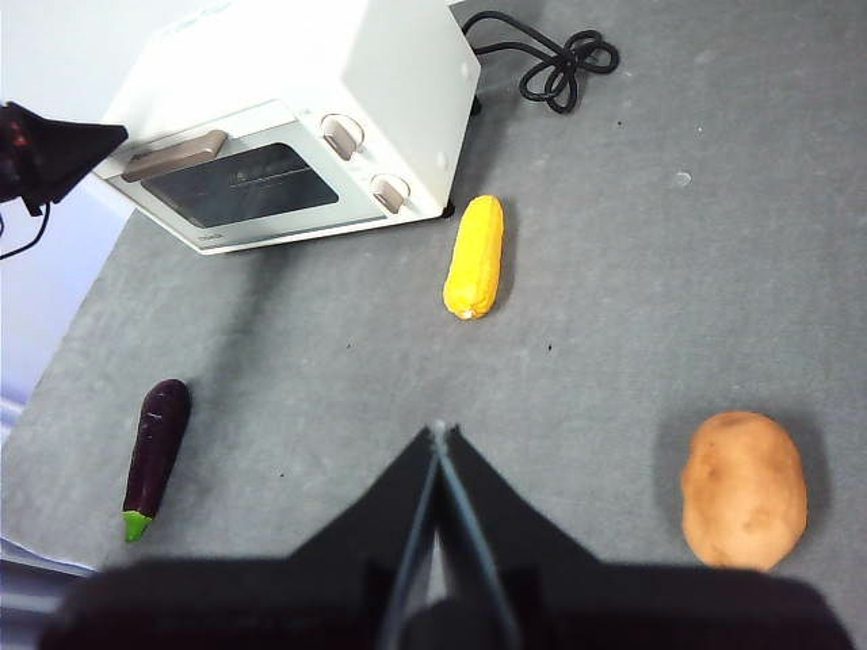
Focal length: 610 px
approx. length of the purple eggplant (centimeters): 16.2
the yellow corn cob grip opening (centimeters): 4.5
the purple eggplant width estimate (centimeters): 4.2
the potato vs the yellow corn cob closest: potato
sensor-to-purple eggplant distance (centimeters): 63.0
